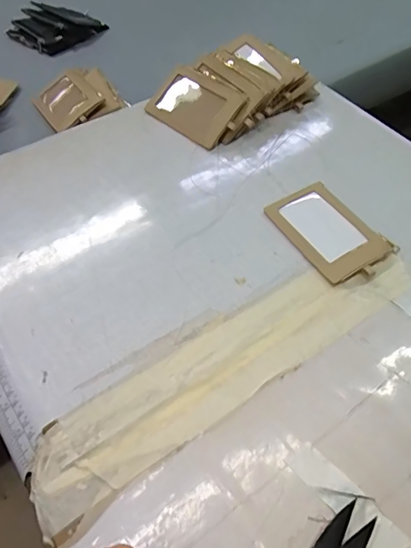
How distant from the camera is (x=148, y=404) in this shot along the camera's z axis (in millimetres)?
332

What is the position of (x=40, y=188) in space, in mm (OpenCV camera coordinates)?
(-174, -90, 460)

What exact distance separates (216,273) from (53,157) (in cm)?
23.1

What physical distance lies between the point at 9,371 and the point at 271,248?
0.834 feet

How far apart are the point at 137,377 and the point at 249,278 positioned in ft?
0.442

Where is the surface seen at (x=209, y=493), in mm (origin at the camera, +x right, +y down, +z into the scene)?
(3, 152, 303)

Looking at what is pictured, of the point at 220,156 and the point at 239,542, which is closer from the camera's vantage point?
the point at 239,542

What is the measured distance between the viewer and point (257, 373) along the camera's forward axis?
349 mm

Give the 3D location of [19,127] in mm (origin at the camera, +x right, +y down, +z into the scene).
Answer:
(-257, -203, 607)

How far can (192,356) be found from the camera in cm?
35.7

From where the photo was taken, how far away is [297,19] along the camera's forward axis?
1.088 metres

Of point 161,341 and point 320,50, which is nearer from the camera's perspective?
point 161,341

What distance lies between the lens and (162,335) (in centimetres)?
36.6

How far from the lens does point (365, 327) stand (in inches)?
14.75

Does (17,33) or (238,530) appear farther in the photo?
(17,33)

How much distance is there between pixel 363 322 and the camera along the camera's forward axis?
37.8cm

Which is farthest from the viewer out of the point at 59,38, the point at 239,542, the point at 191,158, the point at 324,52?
the point at 324,52

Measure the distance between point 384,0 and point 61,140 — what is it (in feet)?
2.994

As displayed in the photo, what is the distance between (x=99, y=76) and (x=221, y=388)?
1.600ft

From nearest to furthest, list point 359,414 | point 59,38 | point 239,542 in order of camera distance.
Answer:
1. point 239,542
2. point 359,414
3. point 59,38

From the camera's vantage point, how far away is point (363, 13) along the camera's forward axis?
1038 mm

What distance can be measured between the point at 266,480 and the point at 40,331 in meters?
0.212

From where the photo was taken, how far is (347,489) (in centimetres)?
29.7
